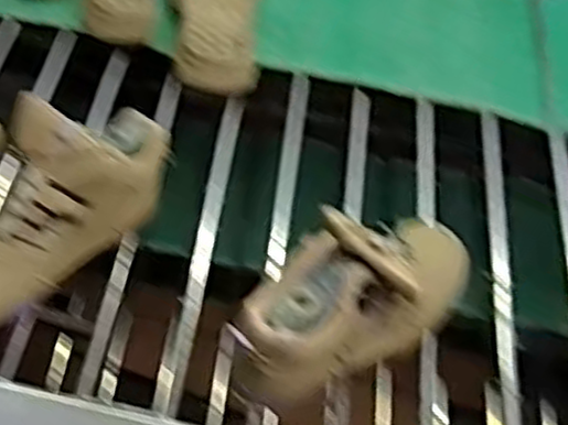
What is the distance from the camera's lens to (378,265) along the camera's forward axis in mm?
599

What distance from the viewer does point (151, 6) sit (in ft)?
3.096

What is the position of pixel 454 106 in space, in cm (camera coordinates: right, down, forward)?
(17.7, -11.6, 97.6)

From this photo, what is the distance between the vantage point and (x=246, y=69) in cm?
89.9

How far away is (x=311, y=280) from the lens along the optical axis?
62.0 cm

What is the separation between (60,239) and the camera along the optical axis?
2.035ft

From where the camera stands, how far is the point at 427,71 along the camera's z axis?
98.2 cm

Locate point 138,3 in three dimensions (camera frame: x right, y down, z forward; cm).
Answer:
(-17.8, -24.9, 94.1)

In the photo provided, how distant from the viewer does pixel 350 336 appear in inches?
24.77

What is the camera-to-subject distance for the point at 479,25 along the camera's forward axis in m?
1.040

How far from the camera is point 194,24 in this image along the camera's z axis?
0.914 meters
